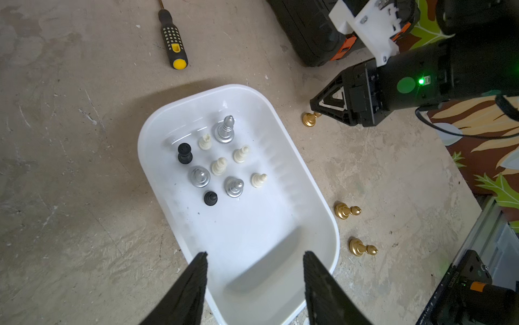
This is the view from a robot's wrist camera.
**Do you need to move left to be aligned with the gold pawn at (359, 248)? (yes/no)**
no

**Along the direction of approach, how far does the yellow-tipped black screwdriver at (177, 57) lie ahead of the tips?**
22.6 centimetres

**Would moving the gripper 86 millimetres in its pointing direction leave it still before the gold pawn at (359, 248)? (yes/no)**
yes

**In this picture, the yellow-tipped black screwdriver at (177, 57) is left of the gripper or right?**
left

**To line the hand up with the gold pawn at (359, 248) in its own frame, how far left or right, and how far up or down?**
16.4 centimetres right, 16.3 centimetres down

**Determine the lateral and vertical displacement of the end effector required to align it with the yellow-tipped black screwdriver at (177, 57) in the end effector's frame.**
11.2 centimetres left, 9.3 centimetres up

